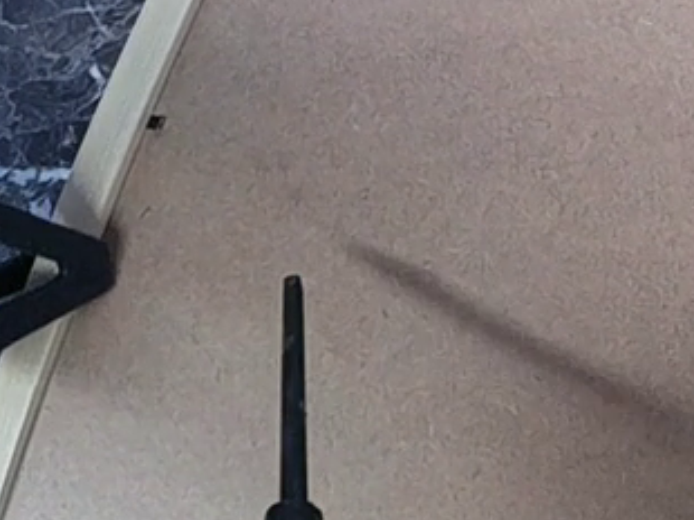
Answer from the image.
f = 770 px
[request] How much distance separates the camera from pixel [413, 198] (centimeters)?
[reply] 19.9 centimeters or so.
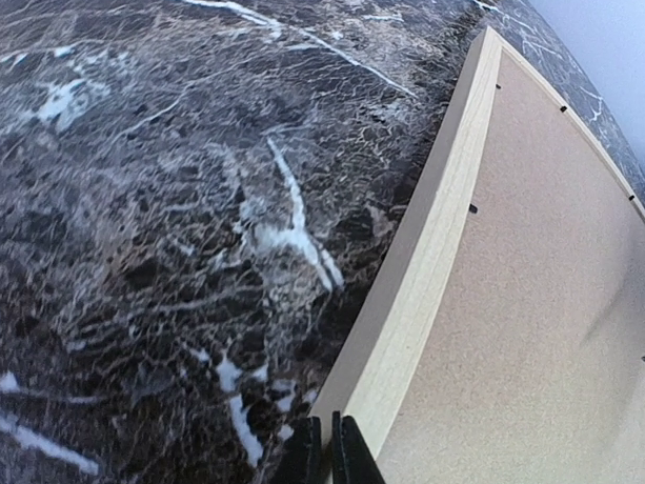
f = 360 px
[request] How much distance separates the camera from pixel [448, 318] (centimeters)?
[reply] 14.8 centimeters or so.
